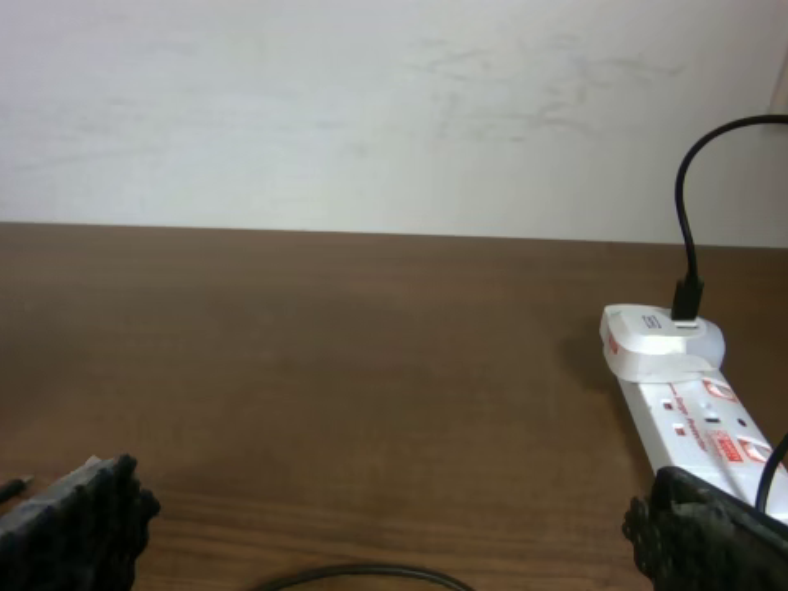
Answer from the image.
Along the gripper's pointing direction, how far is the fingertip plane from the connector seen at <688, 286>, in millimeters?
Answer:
242 mm
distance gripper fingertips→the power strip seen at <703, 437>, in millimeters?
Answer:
283 mm
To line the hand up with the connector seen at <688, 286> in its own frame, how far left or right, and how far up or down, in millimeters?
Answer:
right 186 mm; down 66 mm
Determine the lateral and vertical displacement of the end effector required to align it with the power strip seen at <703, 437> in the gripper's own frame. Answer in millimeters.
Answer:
right 177 mm; down 133 mm
